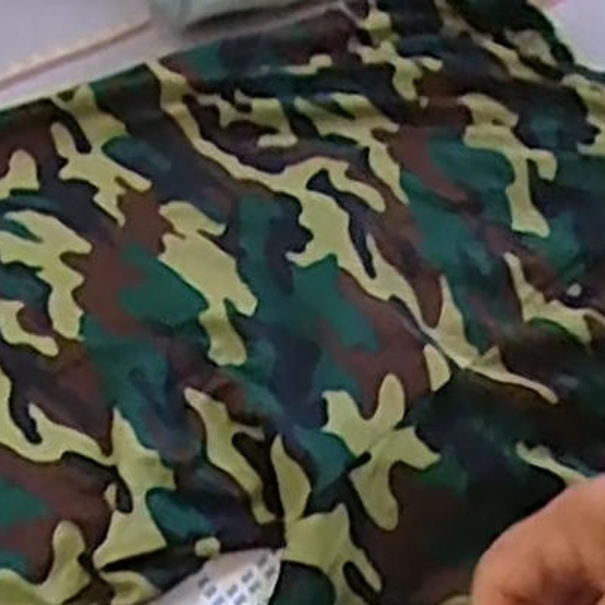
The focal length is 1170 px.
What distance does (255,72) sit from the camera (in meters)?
0.685

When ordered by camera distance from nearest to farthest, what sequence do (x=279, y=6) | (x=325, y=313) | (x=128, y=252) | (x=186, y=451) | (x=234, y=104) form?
1. (x=186, y=451)
2. (x=325, y=313)
3. (x=128, y=252)
4. (x=234, y=104)
5. (x=279, y=6)

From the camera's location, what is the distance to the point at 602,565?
379 millimetres

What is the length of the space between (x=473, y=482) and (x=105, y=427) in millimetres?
161

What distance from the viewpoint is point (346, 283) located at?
552mm

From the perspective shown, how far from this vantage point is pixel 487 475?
51.6 centimetres

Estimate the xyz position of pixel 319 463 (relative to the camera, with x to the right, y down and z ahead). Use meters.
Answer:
(0.007, 0.066, 0.484)

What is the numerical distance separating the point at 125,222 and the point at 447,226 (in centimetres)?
16.5

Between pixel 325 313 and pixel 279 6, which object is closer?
pixel 325 313

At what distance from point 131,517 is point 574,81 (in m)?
0.369

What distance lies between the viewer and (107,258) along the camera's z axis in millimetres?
582

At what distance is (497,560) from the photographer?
0.401 m

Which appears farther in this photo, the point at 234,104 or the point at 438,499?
the point at 234,104

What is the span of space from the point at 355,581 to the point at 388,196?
0.211 m

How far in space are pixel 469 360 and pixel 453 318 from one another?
0.075ft

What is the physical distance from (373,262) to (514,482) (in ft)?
0.400

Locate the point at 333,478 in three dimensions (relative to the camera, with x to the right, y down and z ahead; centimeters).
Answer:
(1.2, 7.2, 48.2)

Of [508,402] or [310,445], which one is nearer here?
[310,445]

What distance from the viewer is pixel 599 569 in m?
0.380

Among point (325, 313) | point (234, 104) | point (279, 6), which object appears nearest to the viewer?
point (325, 313)

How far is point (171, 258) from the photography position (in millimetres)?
579

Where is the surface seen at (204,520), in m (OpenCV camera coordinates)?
(-0.039, 0.086, 0.470)

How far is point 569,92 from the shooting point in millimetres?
652
